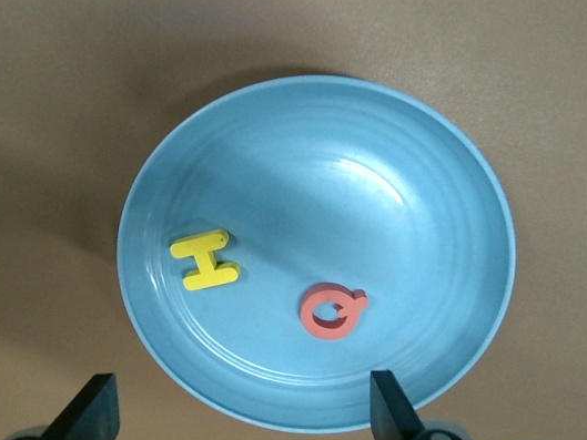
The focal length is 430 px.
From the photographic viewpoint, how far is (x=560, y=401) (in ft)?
0.867

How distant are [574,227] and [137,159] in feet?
0.758

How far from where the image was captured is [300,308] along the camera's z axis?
242 millimetres

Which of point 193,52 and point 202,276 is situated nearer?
point 193,52

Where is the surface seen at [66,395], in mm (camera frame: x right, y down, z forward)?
(-151, 116, 275)

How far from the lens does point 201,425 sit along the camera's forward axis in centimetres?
28.0

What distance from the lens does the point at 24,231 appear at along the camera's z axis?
236 millimetres

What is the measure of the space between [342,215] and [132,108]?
12.0 cm

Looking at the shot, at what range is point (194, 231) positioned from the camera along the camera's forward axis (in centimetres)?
22.8

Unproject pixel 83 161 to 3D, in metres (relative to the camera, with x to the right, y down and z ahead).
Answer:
(-0.111, -0.031, 0.222)

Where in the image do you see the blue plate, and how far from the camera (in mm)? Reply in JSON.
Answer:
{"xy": [414, 175], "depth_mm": 216}

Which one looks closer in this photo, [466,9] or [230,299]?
[466,9]

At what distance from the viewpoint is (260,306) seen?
0.799ft

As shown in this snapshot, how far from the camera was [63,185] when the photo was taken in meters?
0.227

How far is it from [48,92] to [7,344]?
0.164 metres

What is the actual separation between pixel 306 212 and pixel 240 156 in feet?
0.147

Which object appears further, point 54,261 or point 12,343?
point 12,343

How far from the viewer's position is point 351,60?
0.668 ft
